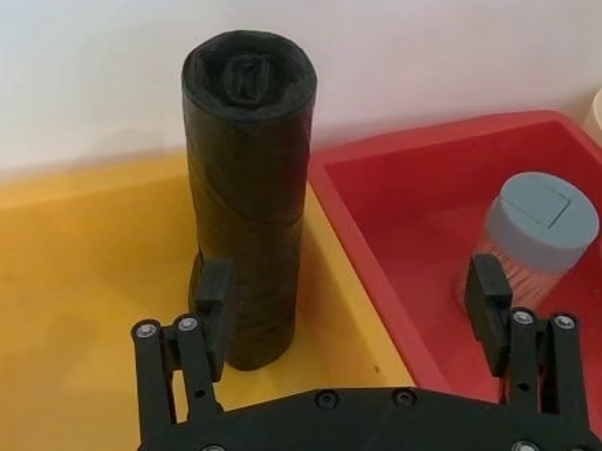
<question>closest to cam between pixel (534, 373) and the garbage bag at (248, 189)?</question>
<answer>Pixel (534, 373).</answer>
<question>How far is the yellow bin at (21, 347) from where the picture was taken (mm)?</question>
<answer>Around 273 millimetres.</answer>
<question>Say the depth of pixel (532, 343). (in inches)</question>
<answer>Around 5.5 inches.</answer>
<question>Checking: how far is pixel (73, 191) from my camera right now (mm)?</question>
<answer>Around 258 millimetres.</answer>
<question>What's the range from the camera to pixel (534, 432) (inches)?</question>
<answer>Around 4.1 inches.</answer>
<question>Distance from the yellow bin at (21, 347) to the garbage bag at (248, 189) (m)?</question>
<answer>Around 0.166 metres.</answer>
